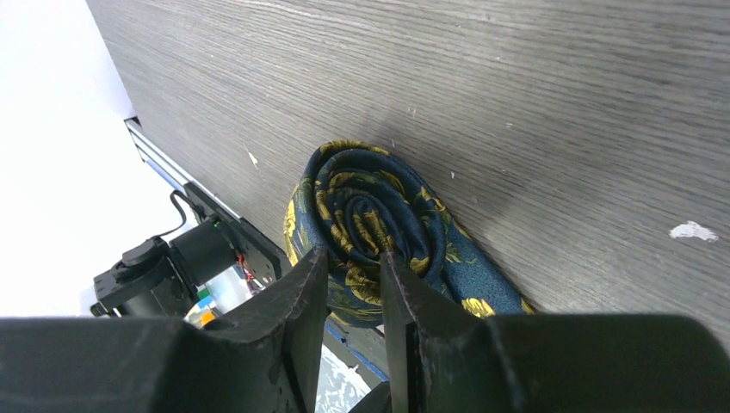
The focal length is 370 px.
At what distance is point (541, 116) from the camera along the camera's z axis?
12.4cm

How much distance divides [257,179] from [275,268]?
10.8cm

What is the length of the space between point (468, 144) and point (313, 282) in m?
0.087

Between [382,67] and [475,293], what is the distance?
112 millimetres

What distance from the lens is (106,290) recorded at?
0.346 m

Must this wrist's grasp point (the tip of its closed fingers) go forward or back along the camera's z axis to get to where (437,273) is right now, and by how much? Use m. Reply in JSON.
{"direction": "forward", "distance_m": 0.019}

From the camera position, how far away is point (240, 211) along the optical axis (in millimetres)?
406

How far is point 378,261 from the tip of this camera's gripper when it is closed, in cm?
1.1

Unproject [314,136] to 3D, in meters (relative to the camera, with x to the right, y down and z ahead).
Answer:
(-0.028, -0.046, 0.228)

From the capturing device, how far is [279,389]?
0.201ft

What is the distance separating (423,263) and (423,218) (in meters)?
0.022

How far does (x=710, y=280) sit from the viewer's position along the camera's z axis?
11.2cm

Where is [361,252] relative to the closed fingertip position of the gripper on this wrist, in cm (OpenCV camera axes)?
(0.3, -0.1, 0.6)

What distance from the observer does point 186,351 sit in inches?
1.40

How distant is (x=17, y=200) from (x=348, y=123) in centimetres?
58.7

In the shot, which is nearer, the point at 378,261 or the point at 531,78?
the point at 531,78

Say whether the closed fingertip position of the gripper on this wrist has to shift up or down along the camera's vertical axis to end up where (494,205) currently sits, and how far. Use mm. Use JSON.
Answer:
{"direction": "up", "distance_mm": 21}

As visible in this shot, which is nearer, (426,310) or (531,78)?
(426,310)

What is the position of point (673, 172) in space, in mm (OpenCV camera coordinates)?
(89, -11, 105)

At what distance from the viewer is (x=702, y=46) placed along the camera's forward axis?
0.089m

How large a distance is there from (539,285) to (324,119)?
5.46 inches

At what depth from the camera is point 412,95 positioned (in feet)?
0.520

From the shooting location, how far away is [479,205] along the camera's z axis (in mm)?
162

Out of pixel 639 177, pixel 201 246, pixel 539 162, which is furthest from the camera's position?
pixel 201 246

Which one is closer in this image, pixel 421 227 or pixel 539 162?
pixel 539 162

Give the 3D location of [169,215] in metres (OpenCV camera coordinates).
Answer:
(-0.369, 0.008, 0.715)

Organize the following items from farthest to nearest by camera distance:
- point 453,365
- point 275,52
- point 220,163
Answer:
point 220,163, point 275,52, point 453,365
